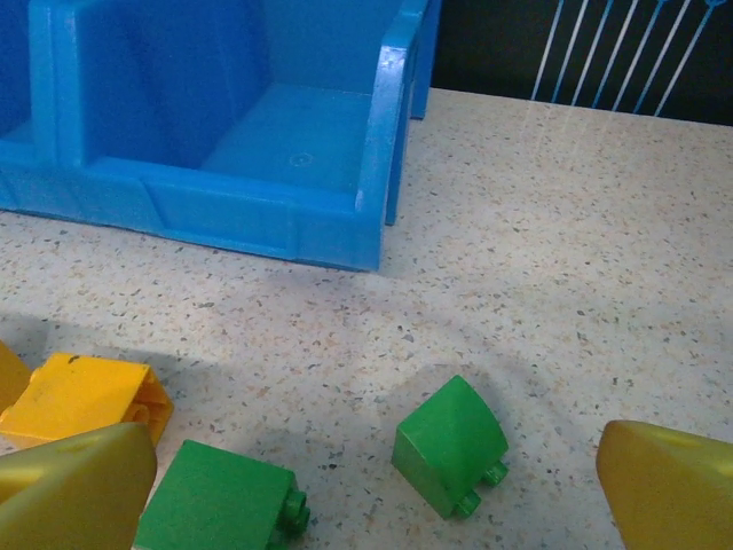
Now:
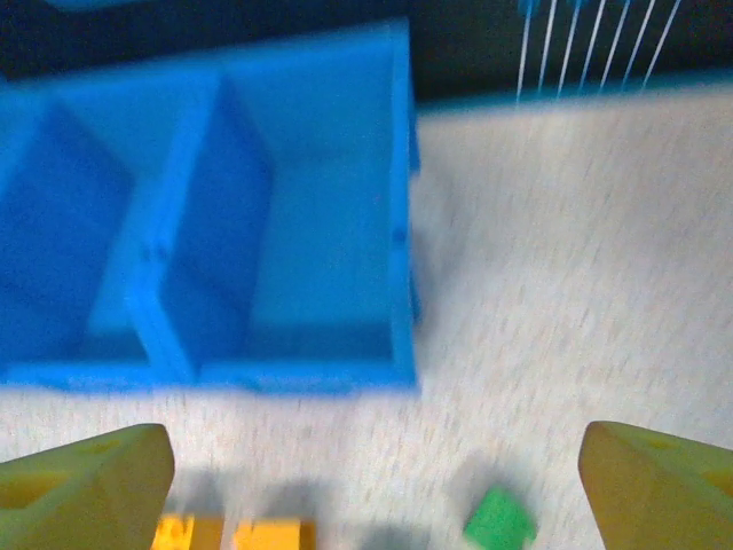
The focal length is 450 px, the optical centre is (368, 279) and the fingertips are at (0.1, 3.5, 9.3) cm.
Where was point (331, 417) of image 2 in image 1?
[246, 295]
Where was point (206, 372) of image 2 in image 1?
[104, 163]
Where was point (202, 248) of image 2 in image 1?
[163, 48]
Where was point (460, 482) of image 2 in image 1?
[405, 399]
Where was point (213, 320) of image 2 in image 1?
[144, 136]
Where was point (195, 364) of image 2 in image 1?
[93, 145]
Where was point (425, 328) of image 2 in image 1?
[394, 234]
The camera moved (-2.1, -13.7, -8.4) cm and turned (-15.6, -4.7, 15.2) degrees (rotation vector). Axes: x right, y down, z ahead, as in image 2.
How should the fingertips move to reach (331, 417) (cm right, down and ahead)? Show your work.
In image 1: (246, 295)
Lens distortion: small
With the camera's turn undone = (246, 295) rotated by (15.6, 4.7, -15.2) degrees = (275, 200)
Shift in y = 200 - 417 = -217 px
Pixels from centre = 200 - 279 = -79 px
Depth = (focal length * move down - pixels from centre * move ahead) / shift = (450 * (-13.7) - (-79) * (-8.4)) / (-217) = (-6165 - 663.6) / (-217) = -6828.6 / (-217) = 31.5 cm
Right of the camera = (x - centre x) * depth / focal length = (331 - 368) * 31.5 / 450 = -2.6 cm
Down from the camera = (y - centre y) * depth / focal length = (417 - 279) * 31.5 / 450 = 9.7 cm
From the fingertips = (right, down, depth) - fingertips = (-2.6, 9.7, 31.5) - (0.1, 3.5, 9.3) = (-2.7, 6.2, 22.2) cm
If I closed now, would that point be between the fingertips? no
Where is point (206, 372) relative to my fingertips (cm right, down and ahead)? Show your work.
In image 1: (104, 163)
Lens distortion: small
With the camera's turn undone = (104, 163) rotated by (15.6, 4.7, -15.2) degrees = (92, 106)
Shift in y = 106 - 372 = -266 px
Pixels from centre = 106 - 279 = -173 px
Depth = (focal length * move down - pixels from centre * move ahead) / shift = (450 * (-13.7) - (-173) * (-8.4)) / (-266) = (-6165 - 1453.2) / (-266) = -7618.2 / (-266) = 28.6 cm
Right of the camera = (x - centre x) * depth / focal length = (206 - 368) * 28.6 / 450 = -10.3 cm
Down from the camera = (y - centre y) * depth / focal length = (372 - 279) * 28.6 / 450 = 5.9 cm
From the fingertips = (right, down, depth) - fingertips = (-10.3, 5.9, 28.6) - (0.1, 3.5, 9.3) = (-10.4, 2.4, 19.3) cm
If I closed now, would that point be between the fingertips? no
